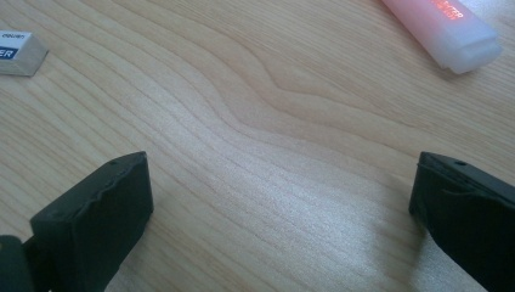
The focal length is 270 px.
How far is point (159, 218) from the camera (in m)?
0.095
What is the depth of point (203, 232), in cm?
9.3
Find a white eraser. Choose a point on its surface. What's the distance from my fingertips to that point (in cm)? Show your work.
Where the fingertips would meet: pixel (277, 161), depth: about 11.2 cm
White eraser: pixel (23, 51), depth: about 11.9 cm
Ahead = object depth - fingertip depth = 11.9 - 11.2 = 0.7 cm
Right of the fingertips: about -11.4 cm
Down from the fingertips: about -4.9 cm
Straight-line distance = sqrt(ahead^2 + right^2 + down^2) = sqrt(0.7^2 + (-11.4)^2 + (-4.9)^2) = 12.4 cm
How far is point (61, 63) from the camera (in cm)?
12.8
